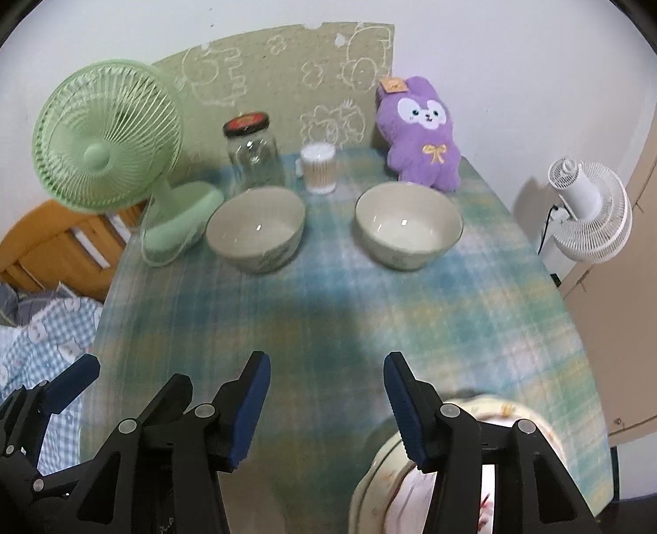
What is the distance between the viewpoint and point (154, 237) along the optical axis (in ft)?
1.26

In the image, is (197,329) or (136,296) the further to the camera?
(136,296)

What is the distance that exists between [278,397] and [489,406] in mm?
200

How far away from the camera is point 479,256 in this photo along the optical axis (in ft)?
1.11

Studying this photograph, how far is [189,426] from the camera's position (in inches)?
2.45

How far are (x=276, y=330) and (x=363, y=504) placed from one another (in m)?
0.20

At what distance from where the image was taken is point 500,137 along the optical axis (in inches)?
19.44

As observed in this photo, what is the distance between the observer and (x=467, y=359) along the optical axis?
251 millimetres

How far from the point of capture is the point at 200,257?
36.8 centimetres

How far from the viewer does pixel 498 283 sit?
0.31m

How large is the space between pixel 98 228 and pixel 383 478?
0.76 metres

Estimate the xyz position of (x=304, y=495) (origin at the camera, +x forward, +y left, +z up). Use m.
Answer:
(0.179, 0.021, -0.203)

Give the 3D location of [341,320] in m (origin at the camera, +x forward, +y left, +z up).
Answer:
(0.293, -0.014, -0.058)

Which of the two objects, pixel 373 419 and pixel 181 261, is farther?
pixel 181 261

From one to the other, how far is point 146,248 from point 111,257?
35.5 centimetres

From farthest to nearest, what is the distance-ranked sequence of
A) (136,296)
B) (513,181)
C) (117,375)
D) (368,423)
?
(513,181), (136,296), (117,375), (368,423)

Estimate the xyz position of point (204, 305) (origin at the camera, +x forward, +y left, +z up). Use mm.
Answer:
(315, 156, -46)

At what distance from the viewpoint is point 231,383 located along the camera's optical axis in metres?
0.09

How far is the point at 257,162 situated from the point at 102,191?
218mm

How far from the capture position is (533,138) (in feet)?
1.59

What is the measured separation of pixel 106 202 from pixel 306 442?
36.7 cm

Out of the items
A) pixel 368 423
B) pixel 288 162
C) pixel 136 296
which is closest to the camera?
pixel 368 423

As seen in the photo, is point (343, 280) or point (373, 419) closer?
point (373, 419)
